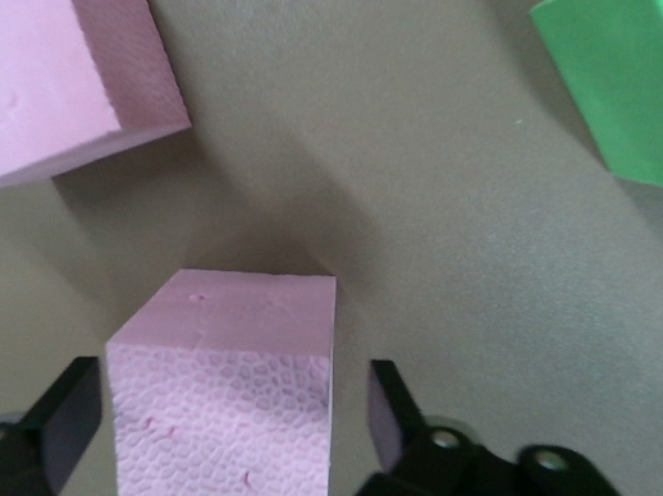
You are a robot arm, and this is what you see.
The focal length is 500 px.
Exchanging the green block at column 603, row 28 with the pink block at column 9, row 38, does the pink block at column 9, row 38 travel toward the image's left or right side?
right
From the camera's view, is the claim 'the green block at column 603, row 28 is not right of the pink block at column 9, row 38' mistaken?
yes
